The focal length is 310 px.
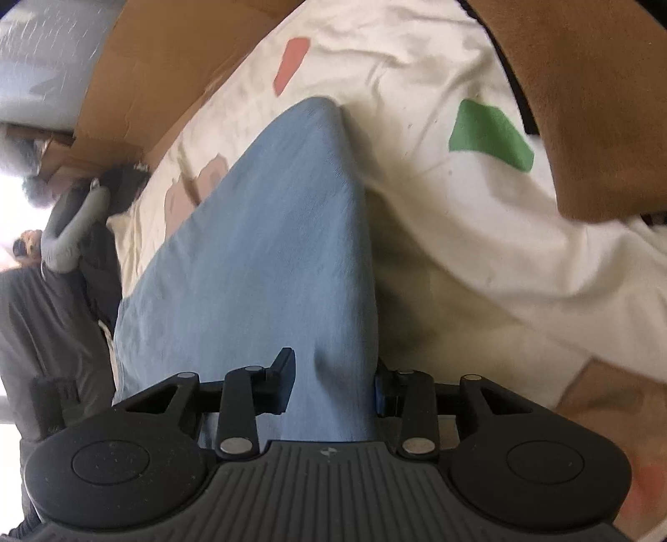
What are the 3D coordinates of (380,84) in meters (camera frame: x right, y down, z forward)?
(0.034, -0.142, 0.185)

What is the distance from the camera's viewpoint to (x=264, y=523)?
0.037m

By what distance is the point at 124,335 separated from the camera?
40.2 centimetres

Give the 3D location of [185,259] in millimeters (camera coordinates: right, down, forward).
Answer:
(-161, -26, 311)

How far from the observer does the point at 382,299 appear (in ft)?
0.587

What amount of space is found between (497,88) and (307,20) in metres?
0.235

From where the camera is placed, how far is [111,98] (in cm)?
39.1

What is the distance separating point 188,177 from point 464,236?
372mm

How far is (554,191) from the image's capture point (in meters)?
0.117

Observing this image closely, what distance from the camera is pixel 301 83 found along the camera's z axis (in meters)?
0.237

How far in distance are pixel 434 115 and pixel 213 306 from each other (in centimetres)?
21.3

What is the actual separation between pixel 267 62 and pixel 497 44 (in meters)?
0.282

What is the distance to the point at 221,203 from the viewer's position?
0.801 ft

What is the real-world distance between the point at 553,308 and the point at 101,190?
2.809ft

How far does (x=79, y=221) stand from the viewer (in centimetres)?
53.0

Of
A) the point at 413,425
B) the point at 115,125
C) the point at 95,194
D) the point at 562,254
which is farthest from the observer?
the point at 95,194

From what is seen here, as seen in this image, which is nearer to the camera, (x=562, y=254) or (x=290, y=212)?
(x=562, y=254)

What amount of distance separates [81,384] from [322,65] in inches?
36.01

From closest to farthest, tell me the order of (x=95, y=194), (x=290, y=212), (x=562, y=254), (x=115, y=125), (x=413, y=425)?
(x=413, y=425) < (x=562, y=254) < (x=290, y=212) < (x=115, y=125) < (x=95, y=194)

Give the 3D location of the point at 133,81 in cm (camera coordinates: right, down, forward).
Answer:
(-34.7, -35.3, 36.6)

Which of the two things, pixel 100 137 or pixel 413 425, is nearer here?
pixel 413 425

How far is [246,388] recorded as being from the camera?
80 millimetres

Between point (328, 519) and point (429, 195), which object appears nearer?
point (328, 519)
